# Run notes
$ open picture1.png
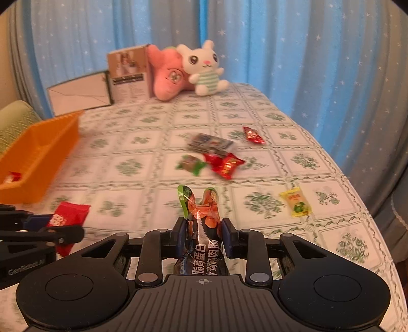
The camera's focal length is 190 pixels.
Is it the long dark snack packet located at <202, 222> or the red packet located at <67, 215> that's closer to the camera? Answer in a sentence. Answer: Looking at the long dark snack packet located at <202, 222> and the red packet located at <67, 215>, what sits nearer the lens is the long dark snack packet.
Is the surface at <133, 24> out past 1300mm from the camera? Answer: No.
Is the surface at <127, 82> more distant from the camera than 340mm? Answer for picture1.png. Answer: Yes.
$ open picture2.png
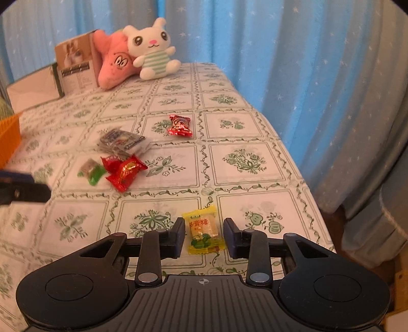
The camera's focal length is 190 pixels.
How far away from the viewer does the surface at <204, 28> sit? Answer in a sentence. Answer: From the lens, the surface at <204, 28> is about 522mm away.
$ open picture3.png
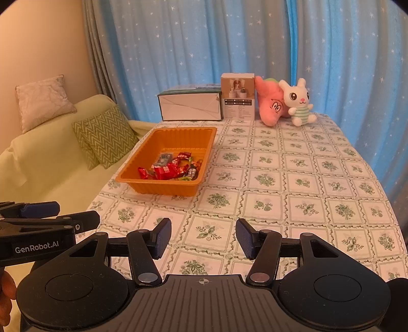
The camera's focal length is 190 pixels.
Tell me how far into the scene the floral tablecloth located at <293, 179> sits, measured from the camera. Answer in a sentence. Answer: The distance between the lens and the floral tablecloth located at <293, 179> is 451mm.
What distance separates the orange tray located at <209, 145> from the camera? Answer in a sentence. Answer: The z-distance from the camera to the orange tray located at <209, 145> is 497mm.
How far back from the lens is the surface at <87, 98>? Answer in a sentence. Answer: The surface at <87, 98> sits 1271mm from the camera.
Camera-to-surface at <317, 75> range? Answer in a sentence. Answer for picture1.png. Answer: Measured from the camera, the surface at <317, 75> is 621mm away.
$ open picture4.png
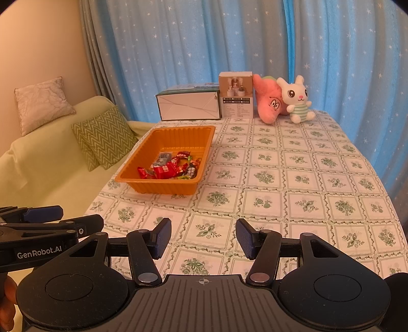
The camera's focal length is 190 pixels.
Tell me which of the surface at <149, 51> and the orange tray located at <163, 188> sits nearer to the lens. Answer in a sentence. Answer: In this photo, of the surface at <149, 51> and the orange tray located at <163, 188>, the one closer to the camera is the orange tray located at <163, 188>.
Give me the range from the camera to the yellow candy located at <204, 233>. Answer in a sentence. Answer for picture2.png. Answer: The yellow candy located at <204, 233> lies at roughly 155mm from the camera.
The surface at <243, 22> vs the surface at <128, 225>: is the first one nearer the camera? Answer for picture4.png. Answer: No.
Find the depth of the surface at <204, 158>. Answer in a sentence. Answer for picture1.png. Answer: Relative to the camera, the surface at <204, 158> sits at a depth of 291mm.
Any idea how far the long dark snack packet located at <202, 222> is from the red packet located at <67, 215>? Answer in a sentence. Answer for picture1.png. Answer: The real-world distance between the long dark snack packet located at <202, 222> and the red packet located at <67, 215> is approximately 146mm.
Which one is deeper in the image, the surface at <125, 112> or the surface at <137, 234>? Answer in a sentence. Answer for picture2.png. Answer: Between the surface at <137, 234> and the surface at <125, 112>, the one lying at greater depth is the surface at <125, 112>.
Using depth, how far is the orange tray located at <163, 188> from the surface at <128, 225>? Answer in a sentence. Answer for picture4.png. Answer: The distance of the orange tray located at <163, 188> from the surface at <128, 225> is about 119mm.
